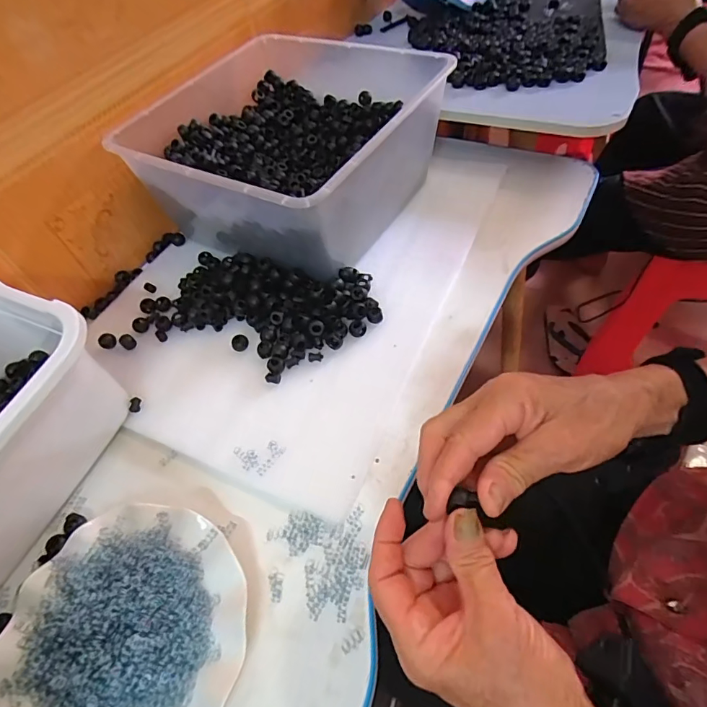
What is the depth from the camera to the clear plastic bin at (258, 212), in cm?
55.4
